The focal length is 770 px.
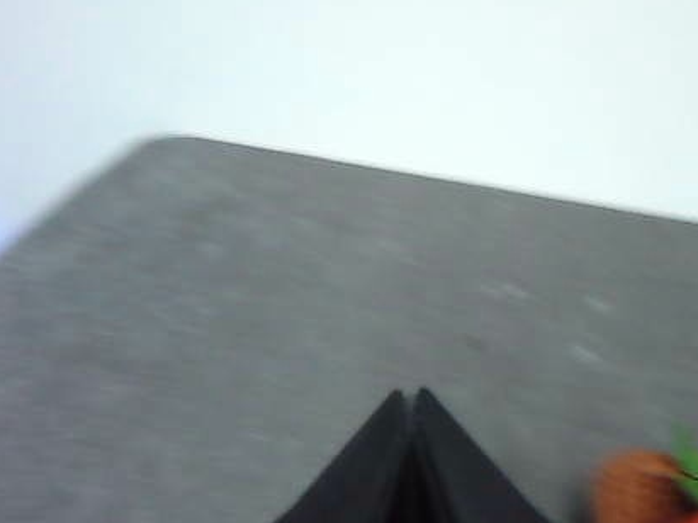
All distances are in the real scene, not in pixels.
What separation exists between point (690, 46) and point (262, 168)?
431 mm

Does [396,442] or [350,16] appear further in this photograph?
[350,16]

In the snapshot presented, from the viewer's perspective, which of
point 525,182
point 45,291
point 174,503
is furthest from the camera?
point 525,182

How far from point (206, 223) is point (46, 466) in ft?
0.947

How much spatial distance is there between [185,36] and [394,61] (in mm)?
207

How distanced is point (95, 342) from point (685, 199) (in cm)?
57.5

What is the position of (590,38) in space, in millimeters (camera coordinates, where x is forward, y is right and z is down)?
(706, 228, -212)

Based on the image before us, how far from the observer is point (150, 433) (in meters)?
0.444

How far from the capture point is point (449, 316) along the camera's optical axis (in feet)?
1.885

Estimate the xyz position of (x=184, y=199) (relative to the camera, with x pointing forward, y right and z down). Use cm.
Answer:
(70.8, -14.7, -5.6)

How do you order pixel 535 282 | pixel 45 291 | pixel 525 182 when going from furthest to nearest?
1. pixel 525 182
2. pixel 535 282
3. pixel 45 291

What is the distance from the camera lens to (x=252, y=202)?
2.355 feet

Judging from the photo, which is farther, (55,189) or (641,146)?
(55,189)

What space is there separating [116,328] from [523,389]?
0.270 metres

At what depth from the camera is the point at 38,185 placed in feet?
2.875

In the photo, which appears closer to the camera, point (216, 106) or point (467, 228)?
point (467, 228)

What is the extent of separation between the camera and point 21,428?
1.444ft

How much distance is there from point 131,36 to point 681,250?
1.890 ft

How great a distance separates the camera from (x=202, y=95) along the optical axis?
79.8 centimetres

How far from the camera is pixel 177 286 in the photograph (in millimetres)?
578

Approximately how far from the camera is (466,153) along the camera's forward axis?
2.562 feet

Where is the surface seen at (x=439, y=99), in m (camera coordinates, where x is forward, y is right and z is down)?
(0.759, 0.090, -0.162)

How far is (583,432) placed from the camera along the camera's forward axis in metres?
0.473
